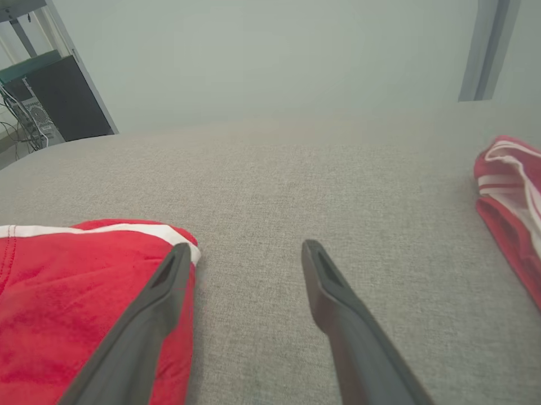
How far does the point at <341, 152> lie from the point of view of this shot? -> 11.9 inches.
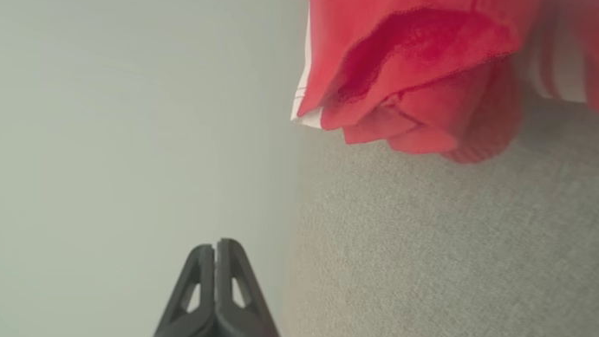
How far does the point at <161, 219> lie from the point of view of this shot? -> 32.8 inches.
